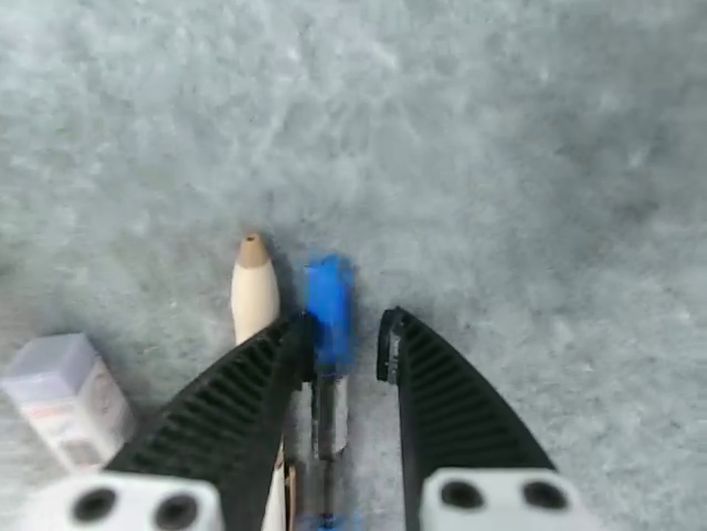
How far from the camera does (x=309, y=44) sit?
87 mm

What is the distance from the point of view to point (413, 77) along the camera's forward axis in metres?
0.090

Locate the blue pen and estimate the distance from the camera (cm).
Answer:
(328, 304), 11.4 cm

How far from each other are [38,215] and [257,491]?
0.241ft

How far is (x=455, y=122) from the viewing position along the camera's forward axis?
0.095 meters

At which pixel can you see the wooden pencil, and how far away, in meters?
(254, 288), 0.110 meters

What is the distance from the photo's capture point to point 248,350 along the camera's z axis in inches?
4.17

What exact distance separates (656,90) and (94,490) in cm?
11.5

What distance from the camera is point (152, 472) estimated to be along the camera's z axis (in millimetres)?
80

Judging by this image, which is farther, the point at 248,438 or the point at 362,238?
the point at 362,238

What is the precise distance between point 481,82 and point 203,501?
82mm

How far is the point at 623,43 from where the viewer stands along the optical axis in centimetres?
8.6

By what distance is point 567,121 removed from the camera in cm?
9.5

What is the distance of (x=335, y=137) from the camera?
9.7cm

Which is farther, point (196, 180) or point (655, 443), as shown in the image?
point (655, 443)

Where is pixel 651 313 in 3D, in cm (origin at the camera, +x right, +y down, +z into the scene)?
(7.3, 1.3, 12.1)

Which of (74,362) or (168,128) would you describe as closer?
(168,128)

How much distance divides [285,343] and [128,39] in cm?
6.5

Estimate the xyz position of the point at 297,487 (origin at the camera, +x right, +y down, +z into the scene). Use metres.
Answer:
(-0.016, 0.073, 0.162)
